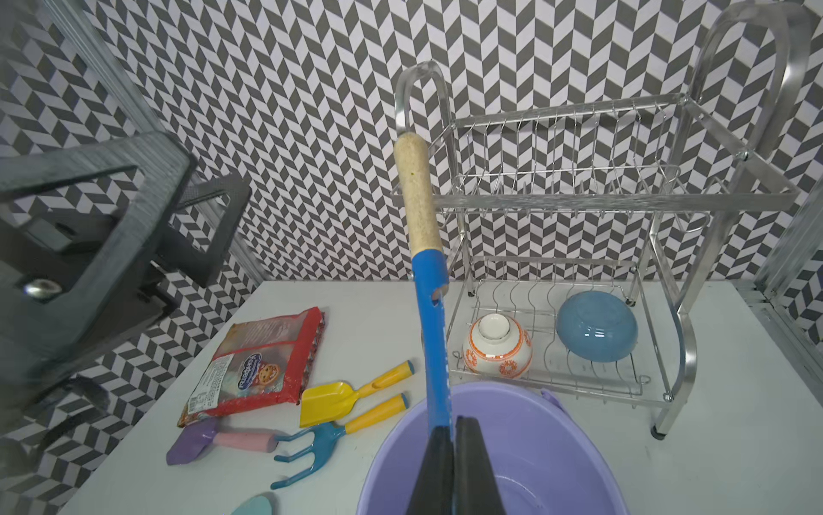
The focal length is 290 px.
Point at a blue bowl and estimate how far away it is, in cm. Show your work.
Pixel: (597, 329)
Edges: (584, 358), (611, 294)
Size in pixels = sqrt((611 - 584)^2 + (358 - 294)^2) = 69 px
Real size: about 10.2 cm
Distance = focal length * real size / size in pixels = 290 * 10.2 / 69 = 42.9 cm
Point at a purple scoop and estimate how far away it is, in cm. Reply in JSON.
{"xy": [191, 443], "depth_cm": 48.6}
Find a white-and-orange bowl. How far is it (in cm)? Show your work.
Pixel: (496, 346)
Edges: (467, 339), (532, 351)
Size in pixels = sqrt((532 - 467)^2 + (351 - 339)^2) = 66 px
Real size: about 9.6 cm
Distance = focal length * real size / size in pixels = 290 * 9.6 / 66 = 42.2 cm
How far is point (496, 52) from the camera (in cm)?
40.5
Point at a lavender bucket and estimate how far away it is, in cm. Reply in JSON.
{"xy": [387, 445], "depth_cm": 26.1}
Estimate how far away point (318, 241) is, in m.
0.70
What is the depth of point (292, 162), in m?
0.59
